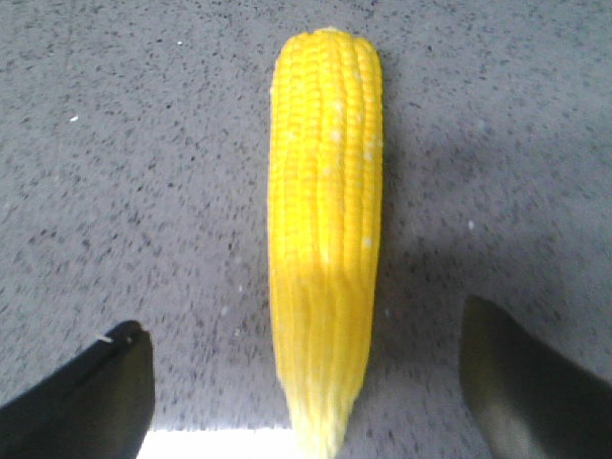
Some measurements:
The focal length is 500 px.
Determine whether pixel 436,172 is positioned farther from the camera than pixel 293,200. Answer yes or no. Yes
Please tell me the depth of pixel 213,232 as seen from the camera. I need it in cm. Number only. 24.7
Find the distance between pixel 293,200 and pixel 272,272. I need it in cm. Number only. 3.2
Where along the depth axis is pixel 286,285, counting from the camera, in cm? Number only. 20.2
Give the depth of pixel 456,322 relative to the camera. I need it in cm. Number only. 23.5
